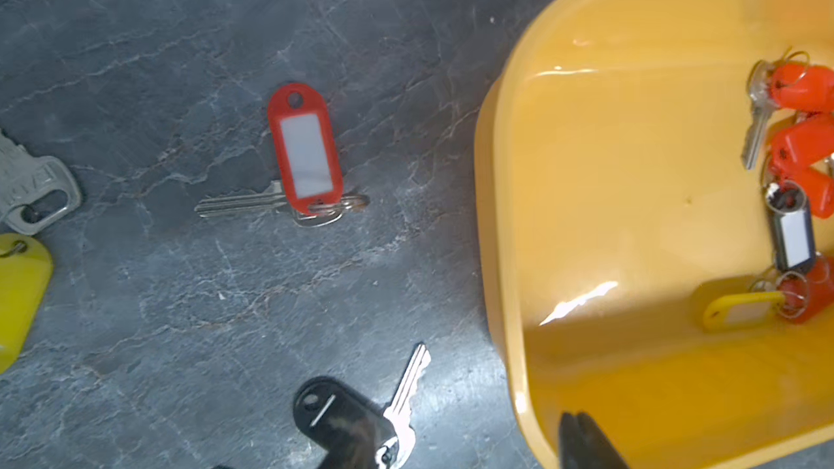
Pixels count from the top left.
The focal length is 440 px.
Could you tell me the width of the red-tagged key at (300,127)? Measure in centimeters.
2.2 centimeters.
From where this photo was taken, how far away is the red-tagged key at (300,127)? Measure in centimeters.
17.1 centimeters.
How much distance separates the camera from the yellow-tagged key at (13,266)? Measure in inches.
5.9 inches.
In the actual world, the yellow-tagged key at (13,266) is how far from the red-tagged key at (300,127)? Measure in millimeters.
104 millimeters.
